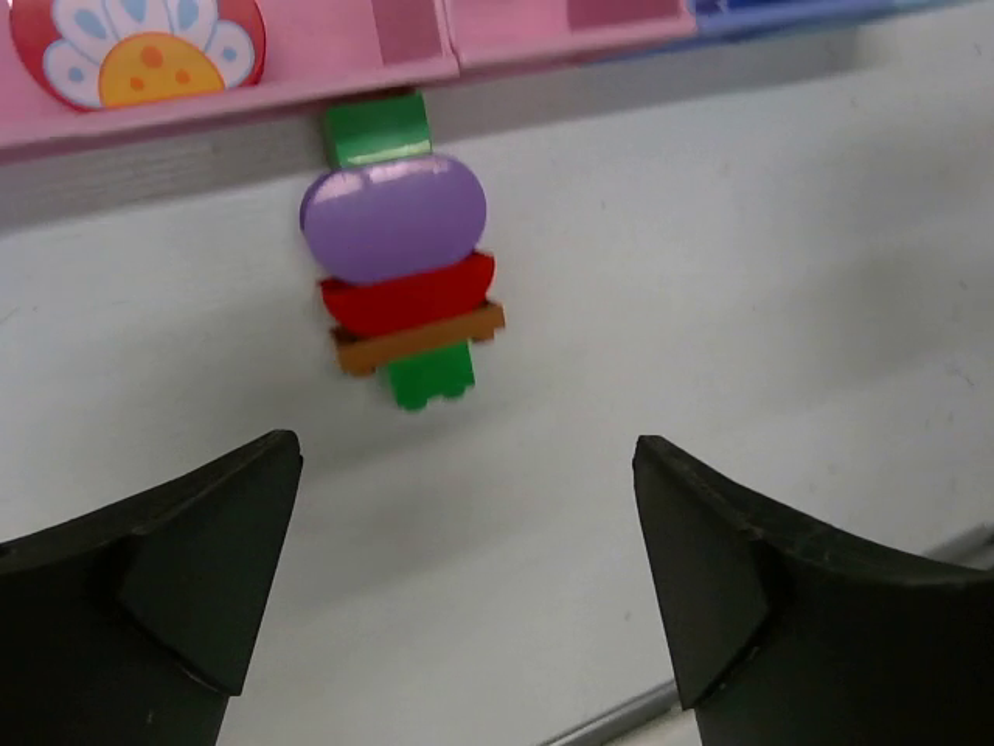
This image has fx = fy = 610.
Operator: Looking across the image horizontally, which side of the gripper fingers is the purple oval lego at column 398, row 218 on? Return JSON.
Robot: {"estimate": "left"}
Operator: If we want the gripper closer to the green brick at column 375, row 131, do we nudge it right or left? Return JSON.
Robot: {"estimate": "left"}
